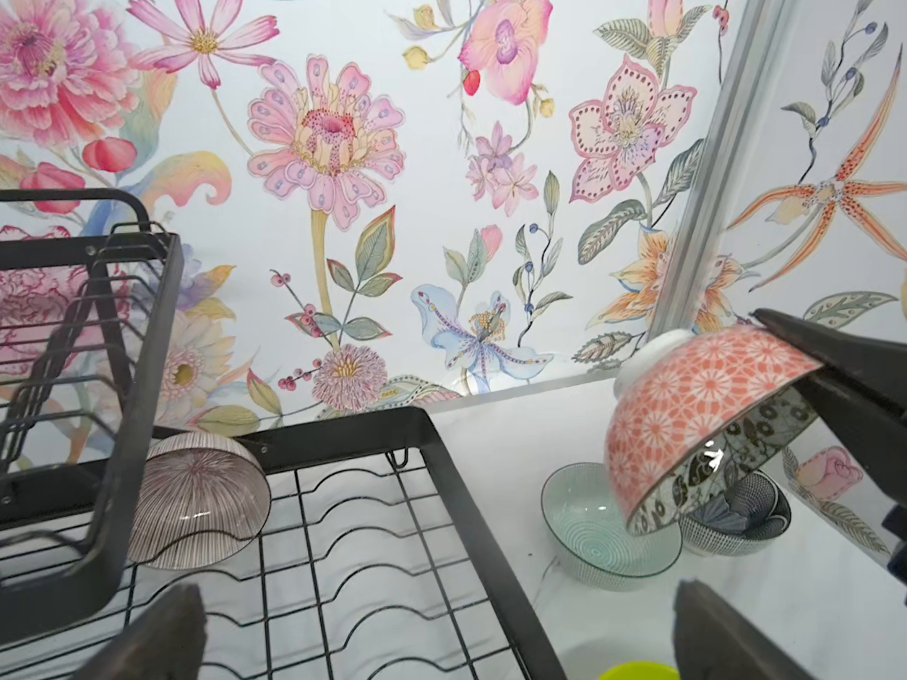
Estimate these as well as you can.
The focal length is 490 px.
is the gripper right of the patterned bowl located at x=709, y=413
nope
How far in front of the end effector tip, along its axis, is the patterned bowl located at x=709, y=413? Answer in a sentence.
The fingertips would draw even with the patterned bowl located at x=709, y=413 after a forward move of 9.0 centimetres.
